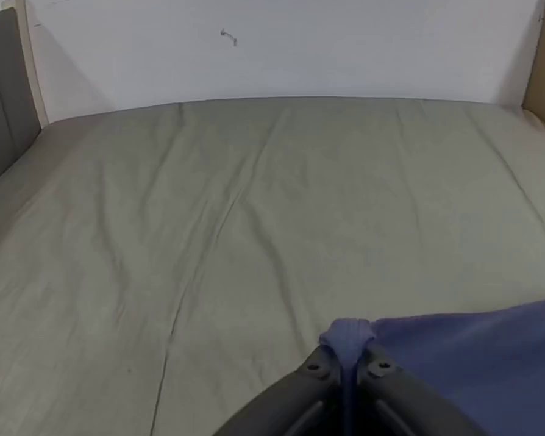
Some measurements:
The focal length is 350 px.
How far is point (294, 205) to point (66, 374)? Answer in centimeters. 37.1 cm
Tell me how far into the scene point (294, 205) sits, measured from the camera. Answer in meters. 0.508 m
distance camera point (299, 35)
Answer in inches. 32.1 in
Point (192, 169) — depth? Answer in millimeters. 608 mm
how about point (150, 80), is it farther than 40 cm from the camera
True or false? True
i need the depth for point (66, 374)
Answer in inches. 12.1 in
